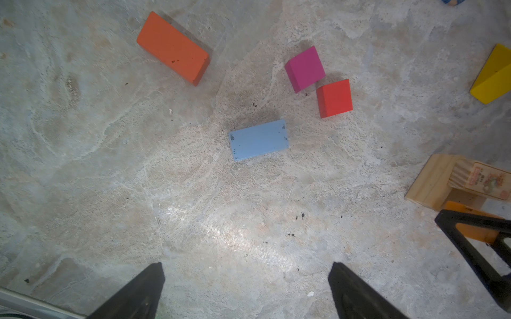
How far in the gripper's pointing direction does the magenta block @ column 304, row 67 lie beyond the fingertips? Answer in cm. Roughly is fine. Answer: 14 centimetres.
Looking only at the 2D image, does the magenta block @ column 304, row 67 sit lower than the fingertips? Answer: No.
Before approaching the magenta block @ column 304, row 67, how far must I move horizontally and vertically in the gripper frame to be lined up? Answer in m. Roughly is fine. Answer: Right 0.06 metres, up 0.09 metres.
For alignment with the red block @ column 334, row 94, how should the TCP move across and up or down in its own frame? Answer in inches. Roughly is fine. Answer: Right 4 inches, up 3 inches.
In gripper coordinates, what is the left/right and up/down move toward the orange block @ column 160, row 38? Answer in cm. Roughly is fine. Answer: Left 8 centimetres, up 12 centimetres.
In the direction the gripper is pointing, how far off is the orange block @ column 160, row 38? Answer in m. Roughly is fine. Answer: 0.14 metres.
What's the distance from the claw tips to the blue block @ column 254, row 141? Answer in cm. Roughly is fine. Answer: 12 centimetres.
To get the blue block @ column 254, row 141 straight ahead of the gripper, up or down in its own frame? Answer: Up.
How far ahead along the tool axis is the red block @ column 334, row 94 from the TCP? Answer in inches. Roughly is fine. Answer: 5 inches.
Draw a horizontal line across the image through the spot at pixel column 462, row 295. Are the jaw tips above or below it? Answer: Above.
